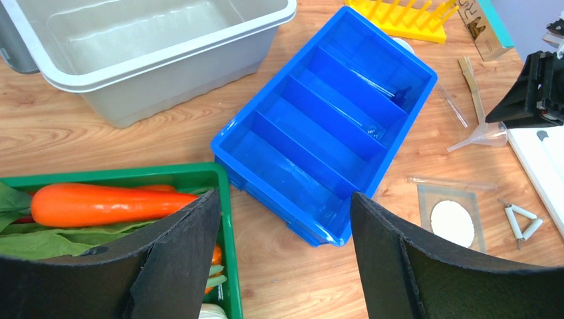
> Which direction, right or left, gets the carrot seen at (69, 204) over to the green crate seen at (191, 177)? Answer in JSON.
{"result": "right"}
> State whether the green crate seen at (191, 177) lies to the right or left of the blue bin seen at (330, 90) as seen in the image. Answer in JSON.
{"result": "left"}
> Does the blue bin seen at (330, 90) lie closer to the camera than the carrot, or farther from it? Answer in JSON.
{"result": "farther"}
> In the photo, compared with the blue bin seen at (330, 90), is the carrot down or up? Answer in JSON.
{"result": "down"}
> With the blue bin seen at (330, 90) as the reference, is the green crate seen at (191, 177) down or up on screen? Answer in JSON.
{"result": "down"}
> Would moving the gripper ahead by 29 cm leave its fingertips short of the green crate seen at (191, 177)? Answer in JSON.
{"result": false}
